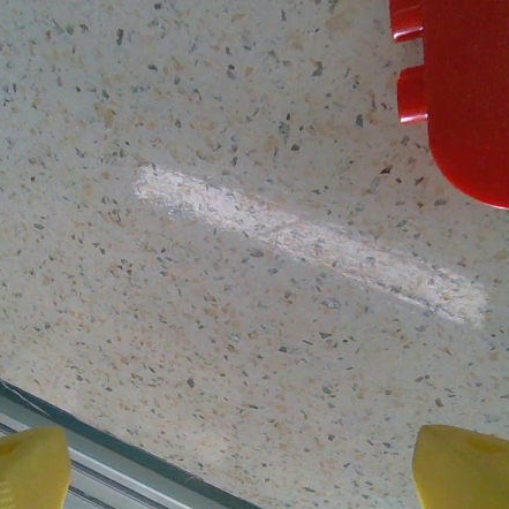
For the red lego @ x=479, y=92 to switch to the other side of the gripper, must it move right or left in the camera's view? left
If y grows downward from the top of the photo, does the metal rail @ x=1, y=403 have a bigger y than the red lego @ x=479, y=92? yes
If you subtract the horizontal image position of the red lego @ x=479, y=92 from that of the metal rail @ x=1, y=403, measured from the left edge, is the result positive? no
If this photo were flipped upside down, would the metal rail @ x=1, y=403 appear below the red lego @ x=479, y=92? no
